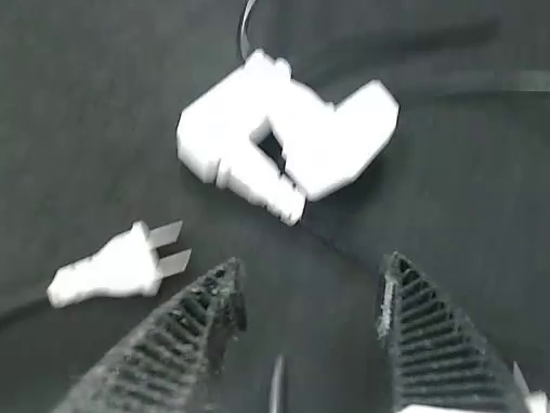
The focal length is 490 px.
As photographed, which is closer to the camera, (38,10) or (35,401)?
(35,401)

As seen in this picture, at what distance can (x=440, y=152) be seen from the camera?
0.237m

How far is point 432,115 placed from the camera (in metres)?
0.243

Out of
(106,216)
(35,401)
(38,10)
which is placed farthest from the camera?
(38,10)

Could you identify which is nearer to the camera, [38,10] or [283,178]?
[283,178]

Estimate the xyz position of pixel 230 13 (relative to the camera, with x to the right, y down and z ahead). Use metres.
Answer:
(-0.022, -0.096, 0.247)

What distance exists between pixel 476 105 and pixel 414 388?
19.8cm

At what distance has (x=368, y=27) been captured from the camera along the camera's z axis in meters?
0.255

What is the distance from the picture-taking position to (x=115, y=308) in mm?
199

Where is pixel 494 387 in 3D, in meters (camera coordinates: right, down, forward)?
(0.038, 0.032, 0.085)

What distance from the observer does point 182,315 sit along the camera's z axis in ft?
0.357

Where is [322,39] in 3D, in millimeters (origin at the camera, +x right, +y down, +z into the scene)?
(24, -84, 249)

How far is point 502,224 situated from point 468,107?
62 mm

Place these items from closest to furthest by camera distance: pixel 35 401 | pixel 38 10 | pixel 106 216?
pixel 35 401 → pixel 106 216 → pixel 38 10

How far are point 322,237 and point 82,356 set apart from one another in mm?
108

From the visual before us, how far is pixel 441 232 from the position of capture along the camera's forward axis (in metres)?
0.224

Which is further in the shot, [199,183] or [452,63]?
[452,63]

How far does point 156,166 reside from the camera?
0.219 metres

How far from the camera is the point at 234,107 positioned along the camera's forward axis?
0.200 m

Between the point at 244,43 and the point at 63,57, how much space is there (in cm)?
8.4

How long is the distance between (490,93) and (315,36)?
9.4 centimetres

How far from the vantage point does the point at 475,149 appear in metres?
0.240

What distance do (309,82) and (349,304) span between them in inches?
4.24
